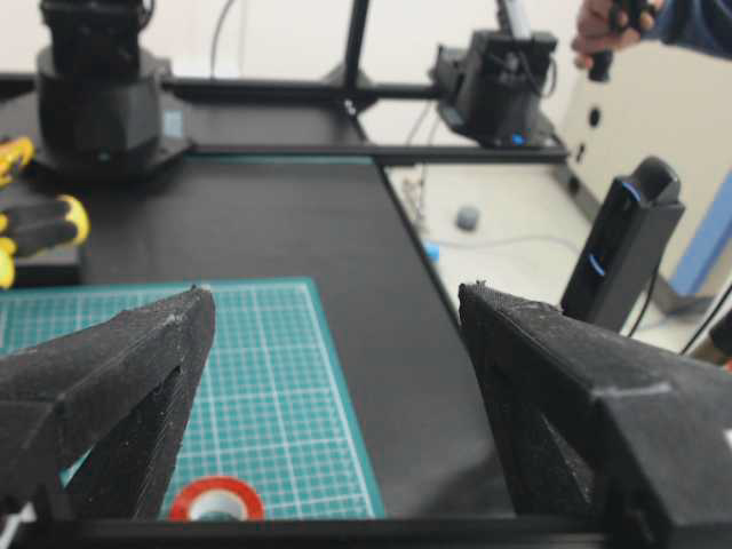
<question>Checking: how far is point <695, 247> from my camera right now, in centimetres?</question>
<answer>204.7 cm</answer>
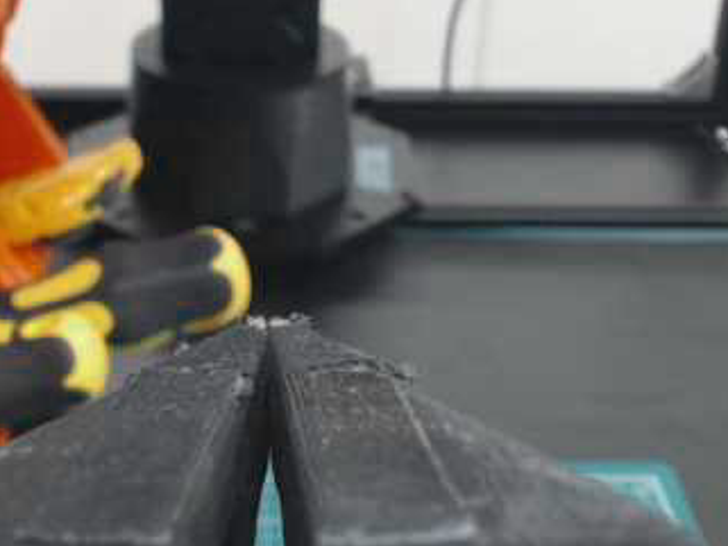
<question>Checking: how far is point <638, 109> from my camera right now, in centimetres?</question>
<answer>95.2 cm</answer>
